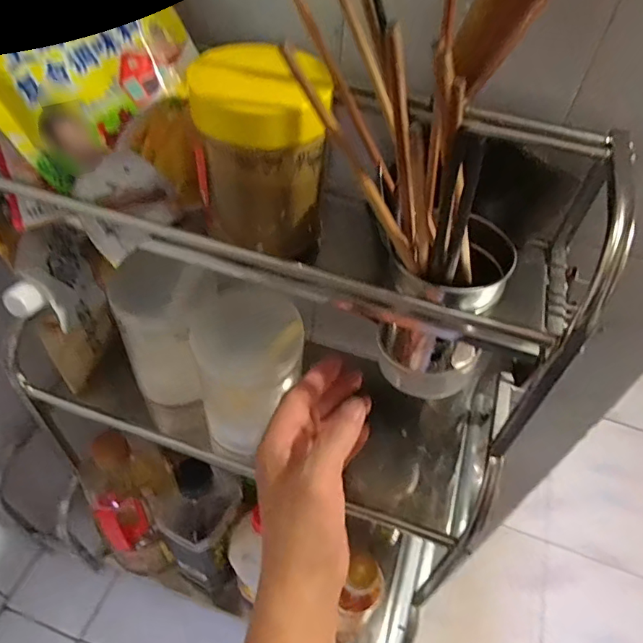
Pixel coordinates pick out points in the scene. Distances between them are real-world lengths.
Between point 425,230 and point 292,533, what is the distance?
19.6 centimetres

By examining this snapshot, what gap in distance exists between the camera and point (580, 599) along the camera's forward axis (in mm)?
1349

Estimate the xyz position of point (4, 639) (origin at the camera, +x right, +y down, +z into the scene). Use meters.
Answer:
(-0.396, 0.397, 0.633)

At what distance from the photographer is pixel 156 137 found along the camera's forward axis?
324 millimetres

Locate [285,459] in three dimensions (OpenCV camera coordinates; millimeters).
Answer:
(-23, 87, 320)

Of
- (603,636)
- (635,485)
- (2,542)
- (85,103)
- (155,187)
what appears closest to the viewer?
(85,103)

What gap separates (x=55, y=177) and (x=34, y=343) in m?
0.17

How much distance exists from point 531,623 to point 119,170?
58.82 inches

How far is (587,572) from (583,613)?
0.11m

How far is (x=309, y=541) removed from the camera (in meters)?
0.29

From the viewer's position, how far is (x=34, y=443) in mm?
584

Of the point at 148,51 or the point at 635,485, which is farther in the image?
the point at 635,485

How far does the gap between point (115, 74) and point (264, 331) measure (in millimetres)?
197

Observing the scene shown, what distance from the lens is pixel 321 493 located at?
0.973ft

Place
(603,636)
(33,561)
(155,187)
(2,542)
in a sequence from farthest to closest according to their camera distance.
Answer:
1. (603,636)
2. (33,561)
3. (2,542)
4. (155,187)

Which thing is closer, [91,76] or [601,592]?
[91,76]

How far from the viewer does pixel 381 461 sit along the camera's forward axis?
55.5 centimetres

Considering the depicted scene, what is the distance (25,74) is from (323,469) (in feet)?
0.94

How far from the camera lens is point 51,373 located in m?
0.44

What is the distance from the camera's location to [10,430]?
553 mm

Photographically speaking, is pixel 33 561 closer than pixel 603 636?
Yes

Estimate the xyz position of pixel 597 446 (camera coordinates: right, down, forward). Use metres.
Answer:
(0.893, 0.403, 1.637)

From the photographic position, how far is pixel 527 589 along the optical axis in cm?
135.2
